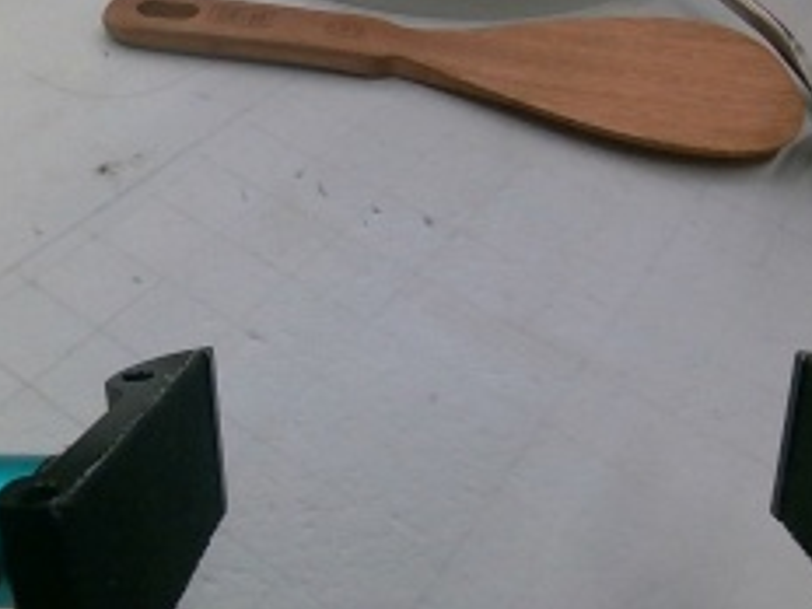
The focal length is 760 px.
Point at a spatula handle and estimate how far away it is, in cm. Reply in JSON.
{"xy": [162, 19], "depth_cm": 24.1}
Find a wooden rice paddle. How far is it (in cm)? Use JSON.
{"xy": [666, 85], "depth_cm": 24.1}
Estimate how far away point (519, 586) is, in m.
0.14
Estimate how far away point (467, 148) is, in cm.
22.5
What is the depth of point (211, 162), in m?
0.21
